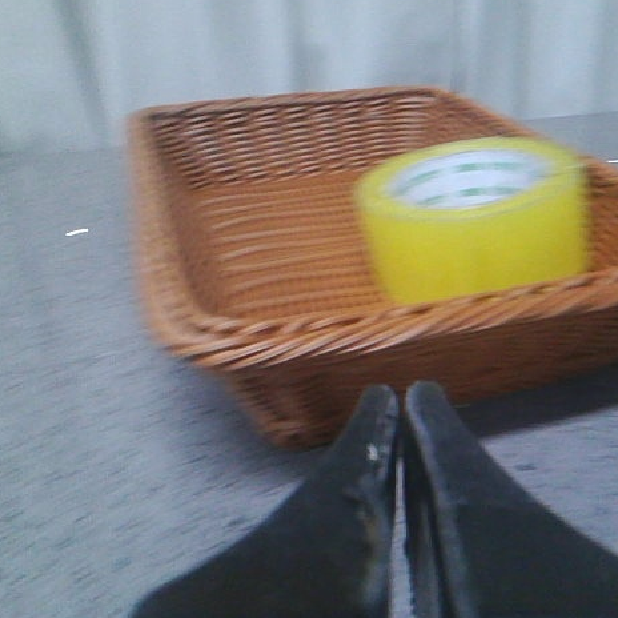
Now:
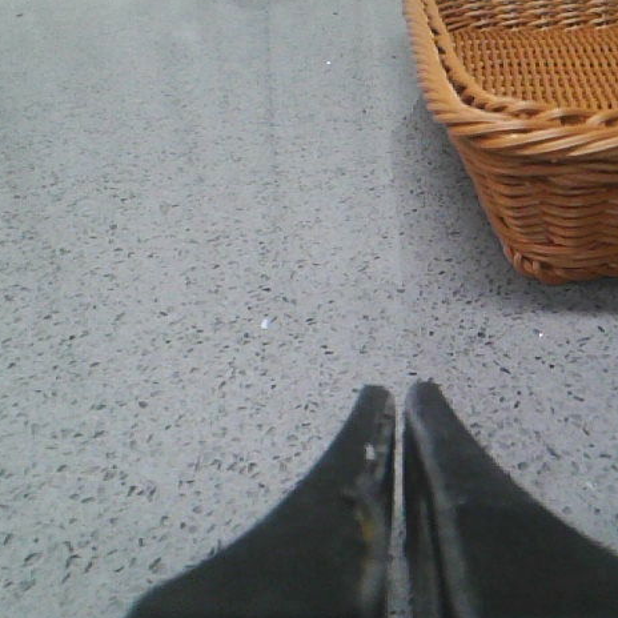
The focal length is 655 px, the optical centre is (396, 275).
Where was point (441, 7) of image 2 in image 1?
[188, 167]
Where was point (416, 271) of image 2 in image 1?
[173, 462]
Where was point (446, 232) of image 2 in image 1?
[202, 411]
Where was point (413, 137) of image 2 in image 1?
hidden
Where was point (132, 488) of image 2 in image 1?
out of view
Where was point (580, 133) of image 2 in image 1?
[281, 343]
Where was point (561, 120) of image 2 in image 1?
[266, 332]
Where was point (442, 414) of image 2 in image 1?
on the gripper
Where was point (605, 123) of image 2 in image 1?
[304, 328]
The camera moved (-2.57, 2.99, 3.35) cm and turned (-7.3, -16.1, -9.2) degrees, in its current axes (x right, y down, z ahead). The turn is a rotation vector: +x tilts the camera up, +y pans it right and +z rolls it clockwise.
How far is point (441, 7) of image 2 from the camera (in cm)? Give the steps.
Match in image 1: (188, 167)
Lens distortion: small
Without the rotation = (188, 167) rotated by (7.3, 16.1, 9.2) degrees = (401, 68)
Shift in y = 68 - 7 = 61 px
Pixels from centre = 68 - 275 = -207 px
Depth = (focal length · move down - pixels from centre · move ahead) / shift = (655 · 2.99 - (-207) · 3.35) / 61 = (1958.45 - (-693.45)) / 61 = 2651.9 / 61 = 43.5 cm
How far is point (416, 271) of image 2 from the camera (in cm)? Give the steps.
Match in image 1: (173, 462)
Lens distortion: small
Without the rotation = (173, 462) rotated by (7.3, 16.1, 9.2) degrees = (349, 346)
Shift in y = 346 - 271 = 75 px
Pixels from centre = 346 - 275 = 71 px
Depth = (focal length · move down - pixels from centre · move ahead) / shift = (655 · 2.99 - 71 · 3.35) / 75 = (1958.45 - 237.85) / 75 = 1720.6 / 75 = 22.9 cm
